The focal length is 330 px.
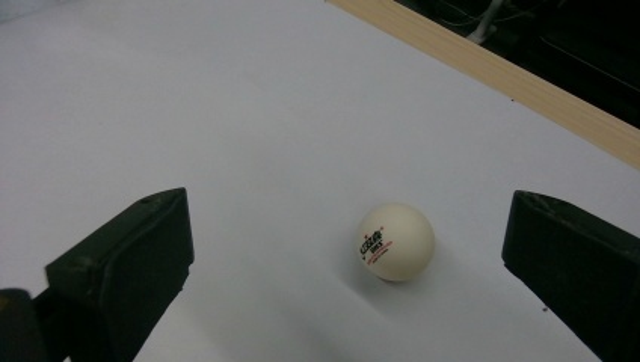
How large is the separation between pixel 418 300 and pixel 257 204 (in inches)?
4.13

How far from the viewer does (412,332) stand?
0.541 ft

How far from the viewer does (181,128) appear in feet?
0.719

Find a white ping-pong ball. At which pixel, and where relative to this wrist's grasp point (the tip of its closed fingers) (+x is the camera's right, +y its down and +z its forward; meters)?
[394,243], offset (0.026, 0.023, 0.040)

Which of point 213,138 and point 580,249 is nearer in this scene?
point 580,249

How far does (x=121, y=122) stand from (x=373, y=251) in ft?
0.601

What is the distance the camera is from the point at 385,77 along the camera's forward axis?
0.889 ft

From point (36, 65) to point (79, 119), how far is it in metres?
0.068

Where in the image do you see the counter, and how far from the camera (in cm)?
(483, 68), 33.2 cm

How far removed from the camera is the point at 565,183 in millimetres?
230

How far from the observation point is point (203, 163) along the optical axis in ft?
0.676

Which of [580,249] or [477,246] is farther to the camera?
[477,246]

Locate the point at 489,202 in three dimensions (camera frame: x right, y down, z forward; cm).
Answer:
(11.1, 1.5, 21.4)

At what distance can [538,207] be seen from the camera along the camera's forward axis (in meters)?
0.079

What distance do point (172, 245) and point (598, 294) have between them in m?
0.093

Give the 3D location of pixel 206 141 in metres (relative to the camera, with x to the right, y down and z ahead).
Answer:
(-0.075, -0.026, 0.216)

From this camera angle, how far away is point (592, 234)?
6.7 cm

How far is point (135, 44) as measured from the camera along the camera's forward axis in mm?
261

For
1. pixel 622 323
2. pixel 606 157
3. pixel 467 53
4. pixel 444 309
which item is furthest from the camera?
pixel 467 53
